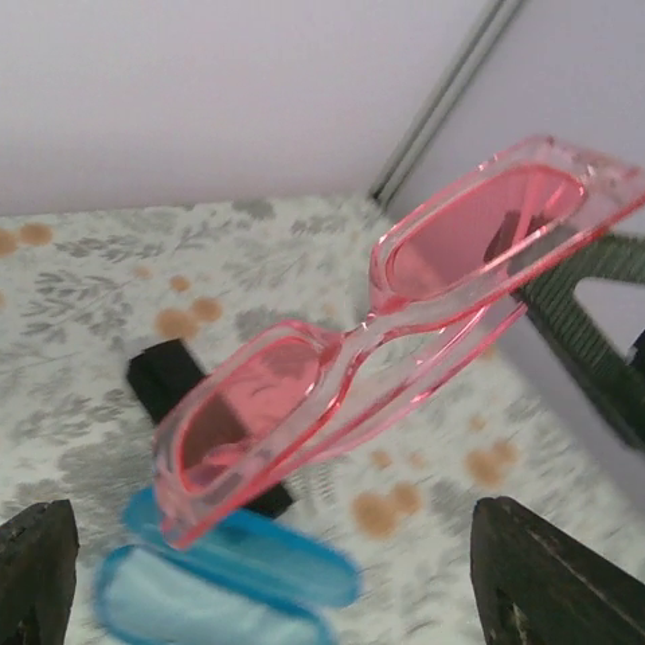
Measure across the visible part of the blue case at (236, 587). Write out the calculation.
Physical size ≈ 15.1 cm
Opposite edges: (106, 559), (317, 605)
Size in pixels = √((317 - 106)² + (605 - 559)²) = 216 px
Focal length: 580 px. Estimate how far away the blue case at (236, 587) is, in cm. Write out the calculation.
Depth = focal length × physical size / size in pixels = 580 × 15.1 / 216 = 40.5 cm
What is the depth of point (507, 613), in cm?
8.2
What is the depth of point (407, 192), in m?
0.83
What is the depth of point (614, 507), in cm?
59.3
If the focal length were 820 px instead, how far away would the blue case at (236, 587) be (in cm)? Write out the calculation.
Depth = focal length × physical size / size in pixels = 820 × 15.1 / 216 = 57.3 cm
